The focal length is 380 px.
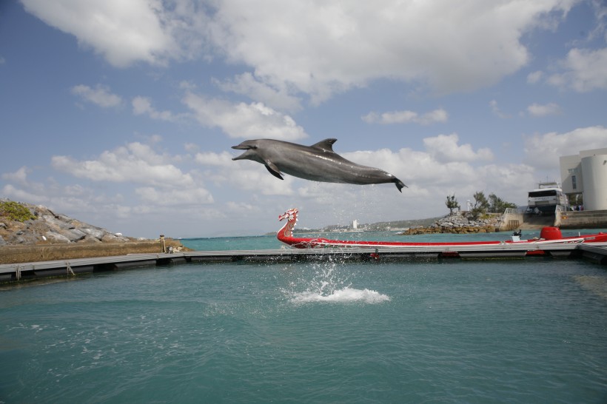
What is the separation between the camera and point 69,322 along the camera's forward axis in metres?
11.4

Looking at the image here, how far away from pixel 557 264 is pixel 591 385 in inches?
695

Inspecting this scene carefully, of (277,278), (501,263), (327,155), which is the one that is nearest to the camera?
(327,155)

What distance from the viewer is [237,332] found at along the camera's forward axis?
9.88m

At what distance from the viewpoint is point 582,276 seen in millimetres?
16641

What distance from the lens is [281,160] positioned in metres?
4.88

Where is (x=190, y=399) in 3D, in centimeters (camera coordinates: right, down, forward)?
(-195, 342, 648)

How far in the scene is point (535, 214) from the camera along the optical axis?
71.2 m

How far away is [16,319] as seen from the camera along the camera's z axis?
39.1 ft

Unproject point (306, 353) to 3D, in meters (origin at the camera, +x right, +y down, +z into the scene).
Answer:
(0.07, 3.29, 8.16)

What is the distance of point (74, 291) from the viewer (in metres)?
16.9

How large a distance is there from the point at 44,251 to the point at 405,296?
73.4ft

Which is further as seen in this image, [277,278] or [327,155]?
[277,278]

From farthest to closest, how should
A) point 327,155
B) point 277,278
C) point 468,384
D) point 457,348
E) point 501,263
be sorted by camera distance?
point 501,263 → point 277,278 → point 457,348 → point 468,384 → point 327,155

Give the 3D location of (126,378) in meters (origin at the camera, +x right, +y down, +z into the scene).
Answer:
(-3.45, 3.44, 7.30)

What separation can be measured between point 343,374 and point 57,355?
261 inches

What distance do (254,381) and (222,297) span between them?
7.73 m

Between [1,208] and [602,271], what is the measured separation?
3985cm

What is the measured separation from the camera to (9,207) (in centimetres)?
2984

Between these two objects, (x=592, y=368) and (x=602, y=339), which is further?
(x=602, y=339)

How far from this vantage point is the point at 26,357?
8.61 meters

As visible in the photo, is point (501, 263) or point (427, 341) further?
point (501, 263)

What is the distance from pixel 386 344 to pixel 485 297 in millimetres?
6347
